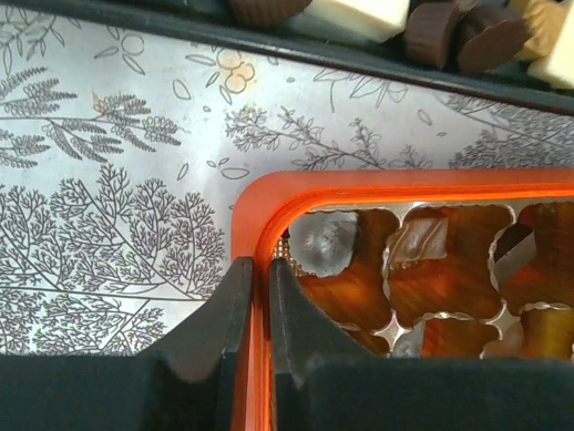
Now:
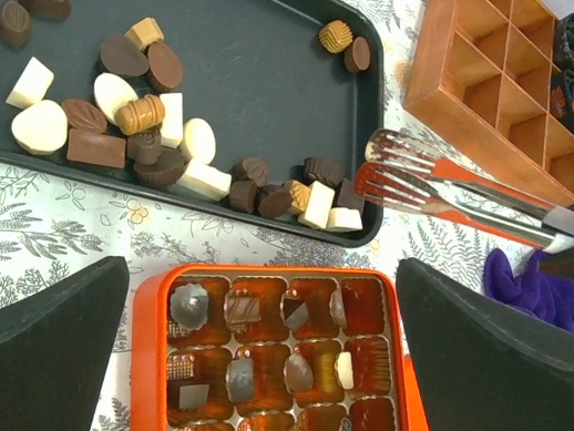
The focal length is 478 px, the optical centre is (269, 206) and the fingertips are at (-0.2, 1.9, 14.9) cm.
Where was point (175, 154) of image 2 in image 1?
out of view
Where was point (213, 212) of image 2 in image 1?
[371, 71]
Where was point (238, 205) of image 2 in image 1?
[421, 54]
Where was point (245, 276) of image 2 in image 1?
[431, 205]
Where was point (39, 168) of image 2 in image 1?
[59, 9]
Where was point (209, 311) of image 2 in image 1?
[357, 248]
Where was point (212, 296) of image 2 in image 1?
[364, 225]
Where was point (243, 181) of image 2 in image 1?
[433, 3]
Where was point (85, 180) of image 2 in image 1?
[141, 24]
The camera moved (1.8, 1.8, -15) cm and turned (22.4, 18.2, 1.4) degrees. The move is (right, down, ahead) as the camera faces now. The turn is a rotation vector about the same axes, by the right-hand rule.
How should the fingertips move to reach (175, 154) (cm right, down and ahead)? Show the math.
Match in image 1: out of view, so can't triangulate
Depth by eye ≈ 33.6 cm
Right of the camera = (x − centre x) × depth ÷ focal length = (175 − 269) × 33.6 ÷ 478 = -6.6 cm
Down from the camera = (y − centre y) × depth ÷ focal length = (154 − 206) × 33.6 ÷ 478 = -3.7 cm
Offset = (right, down, depth) − fingertips = (-6.6, -3.7, 33.6) − (-0.2, 1.9, 14.9) = (-6.4, -5.6, 18.7) cm
Would the fingertips close on that exact spot? no
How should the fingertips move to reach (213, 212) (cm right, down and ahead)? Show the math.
Match in image 1: (371, 71)
Lens distortion: small
Corrected for the turn = (371, 71) rotated by (-22.4, -18.2, -1.4) degrees = (214, 263)
Disparity in y = 263 − 212 = 51 px
Pixels from centre = 263 − 206 = 57 px
Depth = (focal length × move down − pixels from centre × move ahead) ÷ disparity = (478 × 1.8 − 57 × (-15)) ÷ 51 = (860.4 − (-855)) ÷ 51 = 1715.4 ÷ 51 = 33.6 cm
Right of the camera = (x − centre x) × depth ÷ focal length = (213 − 269) × 33.6 ÷ 478 = -3.9 cm
Down from the camera = (y − centre y) × depth ÷ focal length = (212 − 206) × 33.6 ÷ 478 = 0.4 cm
Offset = (right, down, depth) − fingertips = (-3.9, 0.4, 33.6) − (-0.2, 1.9, 14.9) = (-3.7, -1.5, 18.7) cm
Would the fingertips close on that exact spot? no
